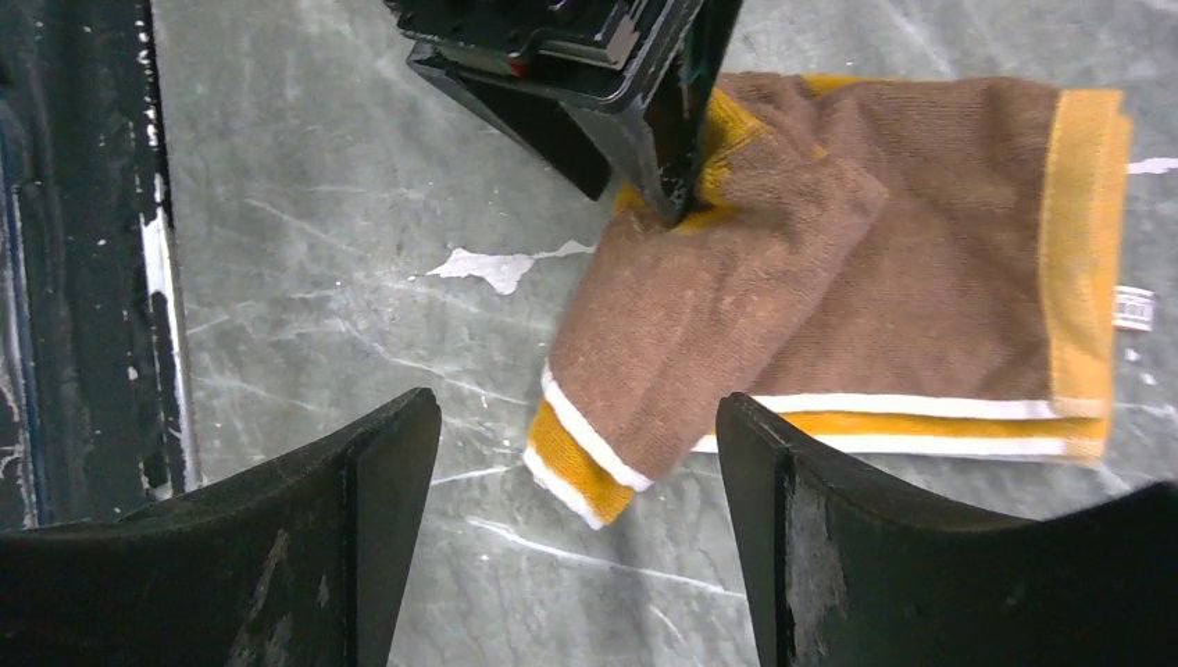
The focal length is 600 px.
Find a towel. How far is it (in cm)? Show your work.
Pixel: (877, 288)
Edges: (572, 298), (1111, 308)
Span in the image = √((1111 − 572)² + (308 − 298)²) = 539 px
Actual span ≈ 17.4 cm
Depth = focal length × actual span ÷ span in the image = 600 × 17.4 ÷ 539 = 19.4 cm
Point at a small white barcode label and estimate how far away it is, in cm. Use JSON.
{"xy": [1135, 299], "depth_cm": 22.4}
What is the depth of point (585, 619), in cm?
22.8
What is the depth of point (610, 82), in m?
0.129
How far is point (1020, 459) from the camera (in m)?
0.217
